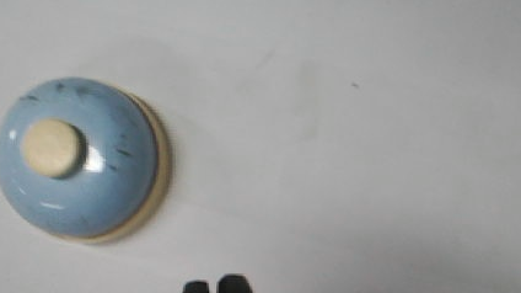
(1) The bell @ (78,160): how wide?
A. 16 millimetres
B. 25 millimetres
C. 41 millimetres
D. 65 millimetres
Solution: D
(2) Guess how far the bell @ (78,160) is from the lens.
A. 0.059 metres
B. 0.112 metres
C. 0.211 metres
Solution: C
